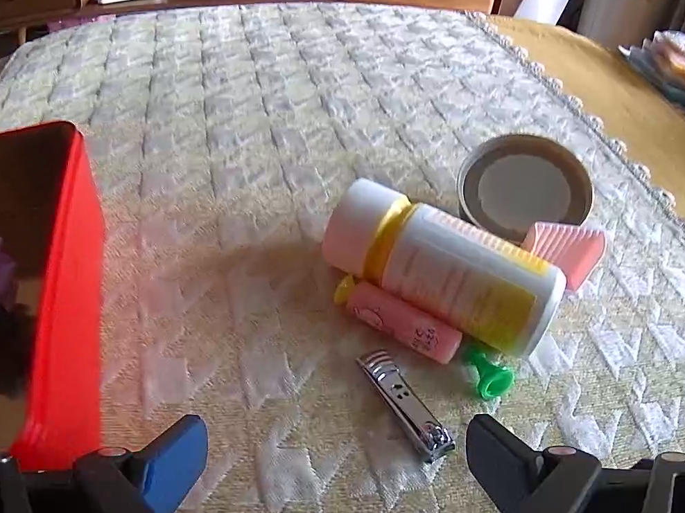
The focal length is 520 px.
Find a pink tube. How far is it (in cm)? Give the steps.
Position in the image: (403, 327)
Endpoints: (336, 288), (457, 351)
Apparent size = sqrt((457 - 336)^2 + (351 - 288)^2) = 136 px
Physical size ≈ 6.1 cm
Depth = focal length * physical size / apparent size = 520 * 6.1 / 136 = 23.3 cm
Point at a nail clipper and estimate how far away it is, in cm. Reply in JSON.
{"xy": [406, 406], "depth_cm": 20.7}
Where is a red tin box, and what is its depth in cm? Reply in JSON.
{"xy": [66, 282], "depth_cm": 17.5}
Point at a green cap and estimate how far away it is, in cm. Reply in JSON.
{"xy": [489, 375], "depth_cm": 21.2}
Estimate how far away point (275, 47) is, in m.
0.426
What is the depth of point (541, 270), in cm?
20.7
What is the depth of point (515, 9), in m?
1.471
